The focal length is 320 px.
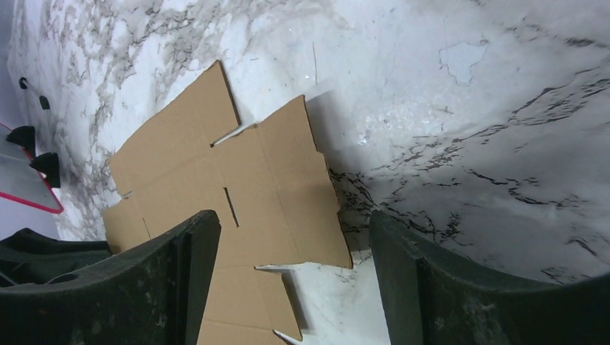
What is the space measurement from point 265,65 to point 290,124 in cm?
3.8

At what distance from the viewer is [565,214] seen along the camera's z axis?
0.346 ft

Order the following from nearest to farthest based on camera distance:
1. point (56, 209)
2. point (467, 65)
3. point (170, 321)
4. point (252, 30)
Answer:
point (170, 321)
point (467, 65)
point (252, 30)
point (56, 209)

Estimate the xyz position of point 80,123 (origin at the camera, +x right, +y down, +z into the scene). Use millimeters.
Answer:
(-307, -67, 434)

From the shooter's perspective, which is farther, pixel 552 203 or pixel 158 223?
pixel 158 223

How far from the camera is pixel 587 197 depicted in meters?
0.101

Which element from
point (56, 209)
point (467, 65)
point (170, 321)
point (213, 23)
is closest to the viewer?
point (170, 321)

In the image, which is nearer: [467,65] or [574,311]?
[574,311]

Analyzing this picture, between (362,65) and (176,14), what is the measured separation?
0.526 feet

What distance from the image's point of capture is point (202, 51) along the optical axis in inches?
8.59

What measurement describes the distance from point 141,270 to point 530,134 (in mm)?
126

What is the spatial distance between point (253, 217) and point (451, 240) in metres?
0.129

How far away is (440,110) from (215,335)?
284mm

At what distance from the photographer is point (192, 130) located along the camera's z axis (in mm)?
247

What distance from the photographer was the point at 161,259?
0.297 ft

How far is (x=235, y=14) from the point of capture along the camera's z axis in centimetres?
18.9

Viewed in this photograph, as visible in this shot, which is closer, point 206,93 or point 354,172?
point 354,172

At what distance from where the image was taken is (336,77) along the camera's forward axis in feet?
0.500

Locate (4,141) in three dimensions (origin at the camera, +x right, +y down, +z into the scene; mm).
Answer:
(-570, -58, 601)

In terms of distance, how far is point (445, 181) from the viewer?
12.9 centimetres

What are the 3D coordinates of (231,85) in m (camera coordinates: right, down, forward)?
(-0.047, -0.055, 0.205)

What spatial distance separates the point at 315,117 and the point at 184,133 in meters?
0.136

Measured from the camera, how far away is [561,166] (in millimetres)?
104
